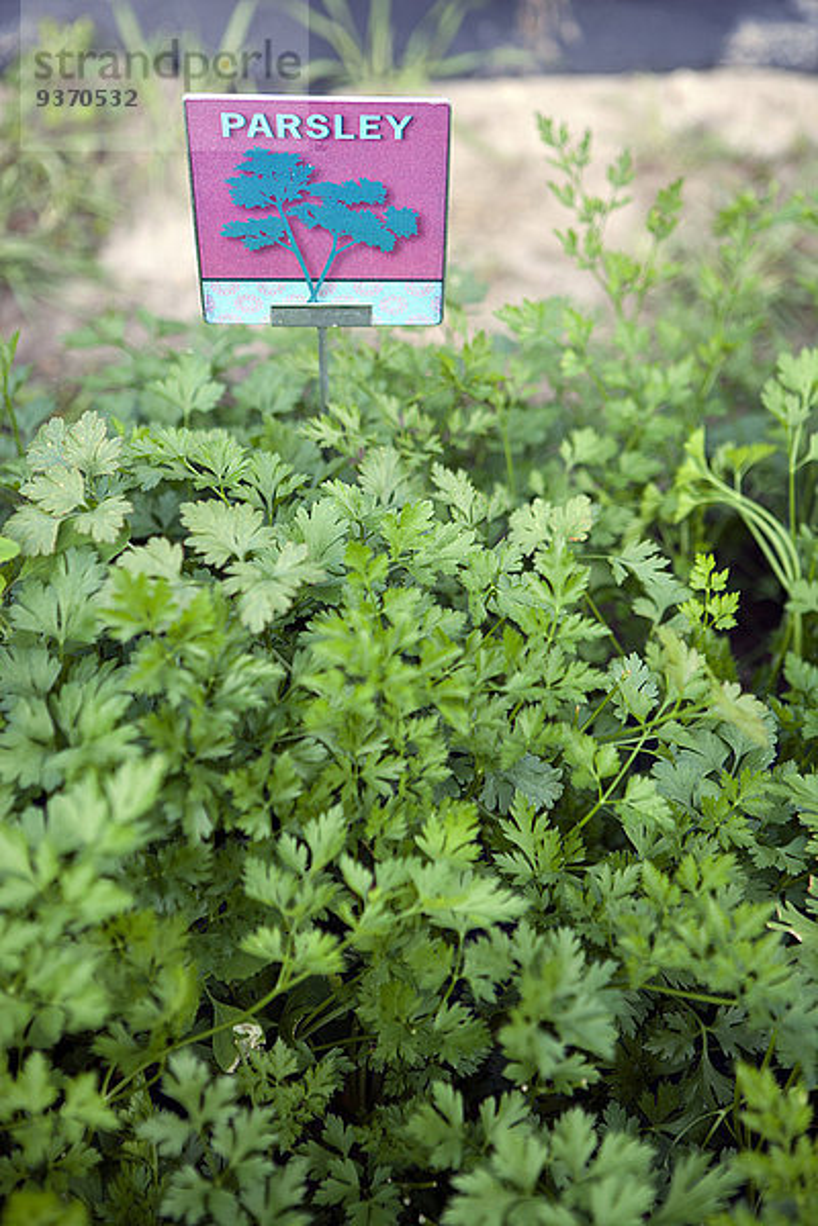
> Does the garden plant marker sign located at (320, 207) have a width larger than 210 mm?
no
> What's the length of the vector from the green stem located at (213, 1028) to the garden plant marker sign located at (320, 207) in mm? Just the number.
268
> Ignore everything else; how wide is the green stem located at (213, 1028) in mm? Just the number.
2
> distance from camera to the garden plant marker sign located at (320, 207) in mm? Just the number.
445
